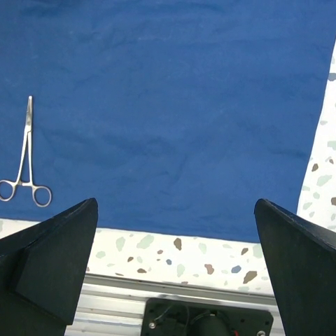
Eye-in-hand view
- Checking alignment with the clamp @ column 28, row 126: does the arm go left or right?
- Left
- Along the gripper's pointing direction, would the clamp @ column 28, row 126 lie beyond a 30 cm advance? Return a boolean.
- False
